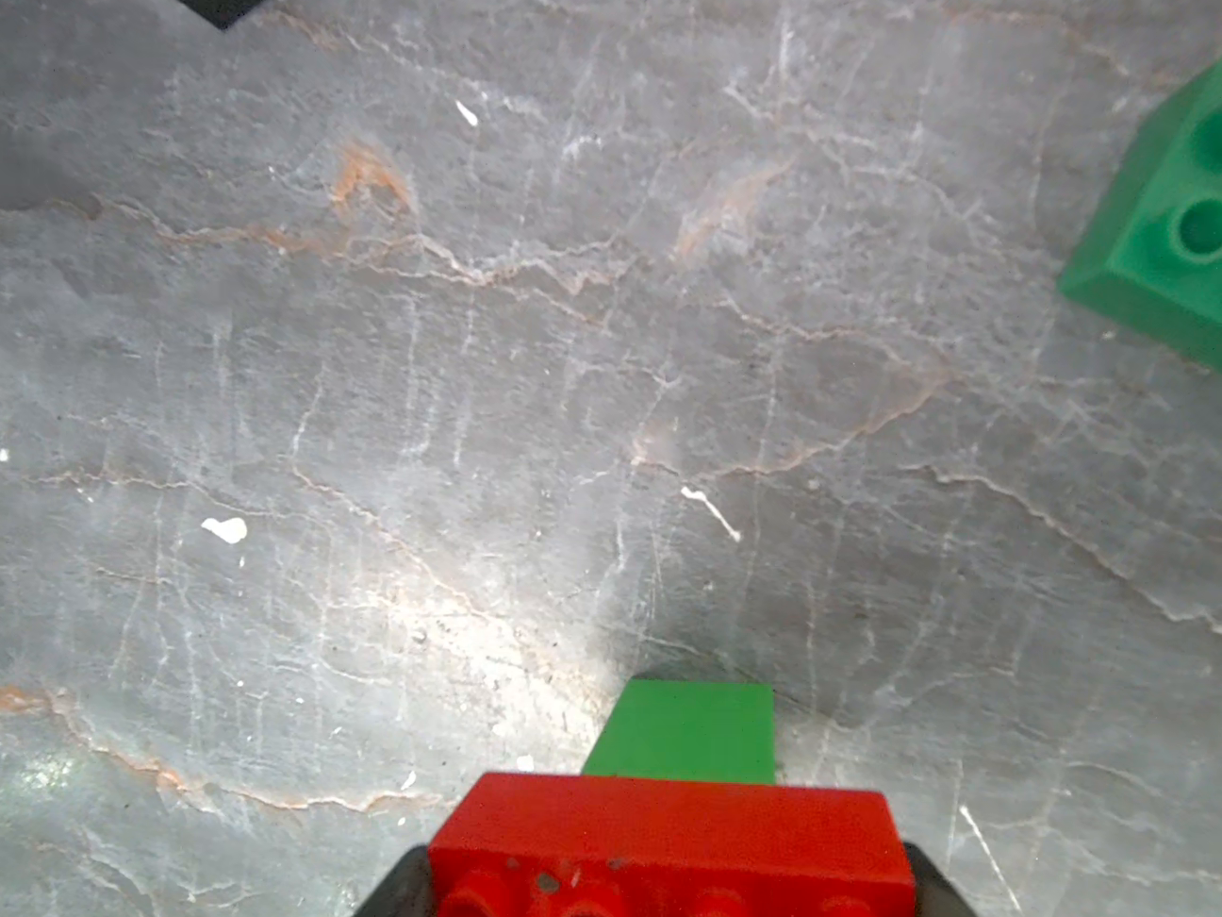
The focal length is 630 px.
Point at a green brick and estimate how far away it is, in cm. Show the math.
Pixel: (692, 732)
Endpoints: (605, 726), (774, 734)
Apparent size = sqrt((774 - 605)^2 + (734 - 726)^2) = 169 px
Physical size ≈ 3.2 cm
Distance from the camera = focal length * physical size / apparent size = 630 * 3.2 / 169 = 11.9 cm
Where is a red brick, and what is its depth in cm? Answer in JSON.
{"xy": [671, 835], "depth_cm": 8.6}
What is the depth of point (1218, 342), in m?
0.104
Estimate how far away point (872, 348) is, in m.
0.123
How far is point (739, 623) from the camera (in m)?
0.135
